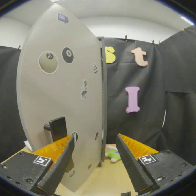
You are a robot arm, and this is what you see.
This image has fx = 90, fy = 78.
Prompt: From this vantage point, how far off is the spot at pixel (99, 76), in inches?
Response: 15.4 inches

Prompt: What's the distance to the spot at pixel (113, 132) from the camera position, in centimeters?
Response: 97.8 centimeters

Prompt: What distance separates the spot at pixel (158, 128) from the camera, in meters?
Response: 0.937 meters

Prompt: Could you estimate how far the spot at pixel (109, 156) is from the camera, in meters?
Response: 0.607 meters

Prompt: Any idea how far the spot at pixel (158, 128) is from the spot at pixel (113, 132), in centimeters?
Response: 58.5 centimeters

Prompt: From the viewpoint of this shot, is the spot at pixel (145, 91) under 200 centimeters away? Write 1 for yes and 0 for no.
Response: 1

